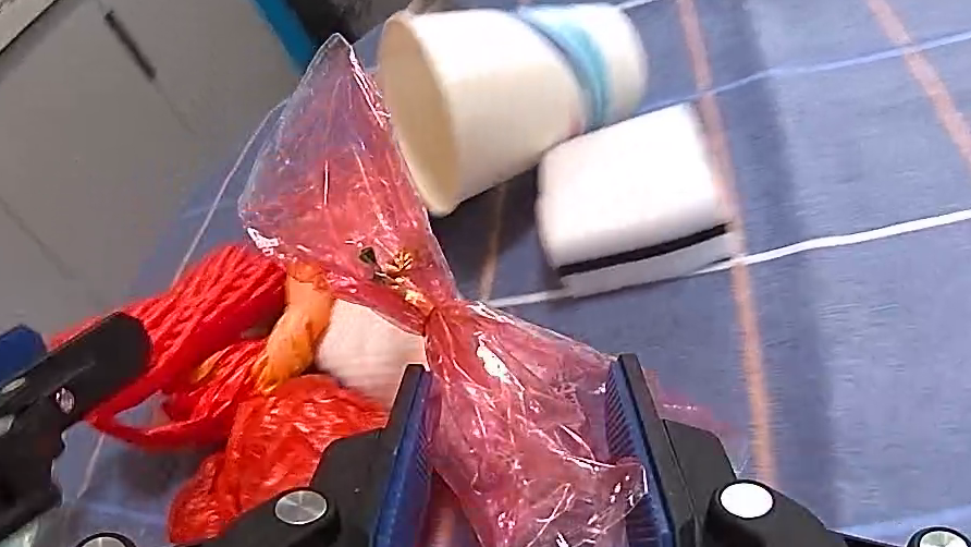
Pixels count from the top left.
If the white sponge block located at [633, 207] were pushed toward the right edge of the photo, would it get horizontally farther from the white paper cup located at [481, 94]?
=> Yes
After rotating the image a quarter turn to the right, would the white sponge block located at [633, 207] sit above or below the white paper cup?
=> Below
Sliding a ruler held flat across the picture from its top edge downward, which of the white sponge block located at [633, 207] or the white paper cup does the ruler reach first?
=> The white paper cup
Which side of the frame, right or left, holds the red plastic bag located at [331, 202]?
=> Left
